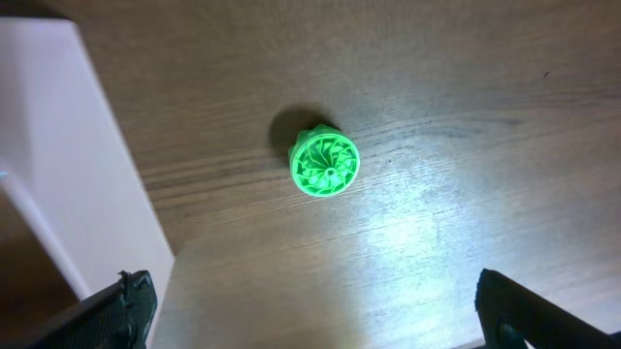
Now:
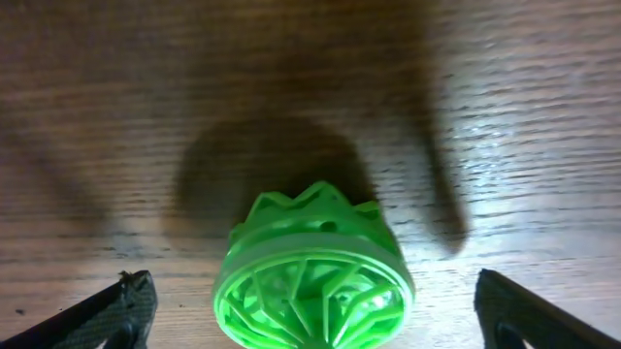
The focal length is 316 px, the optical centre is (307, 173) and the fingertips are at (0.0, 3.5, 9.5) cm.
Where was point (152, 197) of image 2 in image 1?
[258, 139]
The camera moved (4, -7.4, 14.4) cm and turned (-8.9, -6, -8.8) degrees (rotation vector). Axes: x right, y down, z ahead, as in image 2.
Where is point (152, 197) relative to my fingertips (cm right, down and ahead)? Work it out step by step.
In image 1: (258, 139)
Lens distortion: small
With the camera's turn undone = (258, 139) rotated by (8.9, 6, 8.8) degrees = (300, 84)
Parallax in x = 300 - 152 = 148 px
Pixels from centre = 300 - 307 = -7 px
Depth = (focal length × move right - pixels from centre × move ahead) / parallax = (316 × 4 - (-7) × 14.4) / 148 = (1264 - (-100.8)) / 148 = 1364.8 / 148 = 9.2 cm
Right of the camera = (x - centre x) × depth / focal length = (152 - 307) × 9.2 / 316 = -4.5 cm
Down from the camera = (y - centre y) × depth / focal length = (197 - 173) × 9.2 / 316 = 0.7 cm
From the fingertips = (right, down, depth) - fingertips = (-4.5, 0.7, 9.2) - (0.0, 3.5, 9.5) = (-4.5, -2.8, -0.3) cm
Between the fingers? no
